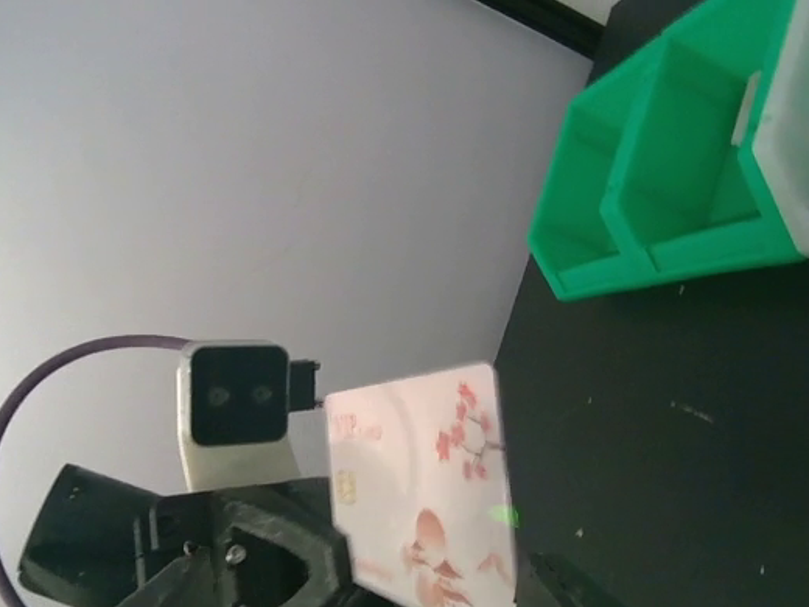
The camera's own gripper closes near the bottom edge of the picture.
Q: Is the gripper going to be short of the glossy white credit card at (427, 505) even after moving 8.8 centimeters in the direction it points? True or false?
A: False
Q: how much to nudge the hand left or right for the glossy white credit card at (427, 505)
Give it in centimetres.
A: 1.4 centimeters to the right
